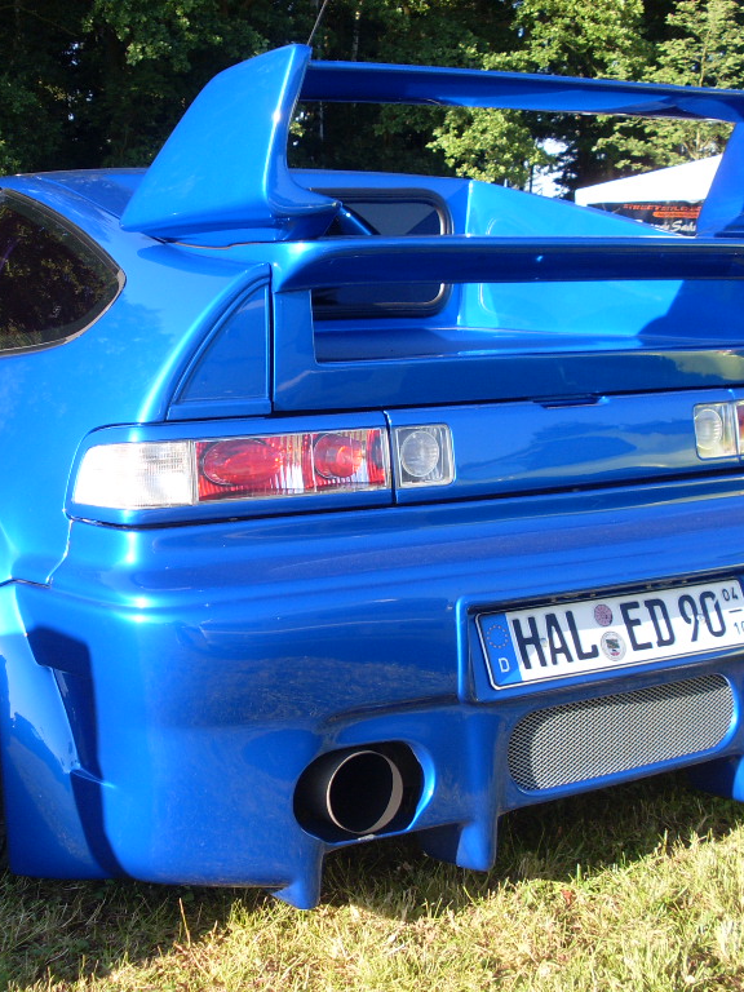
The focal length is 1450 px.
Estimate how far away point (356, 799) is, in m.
2.03
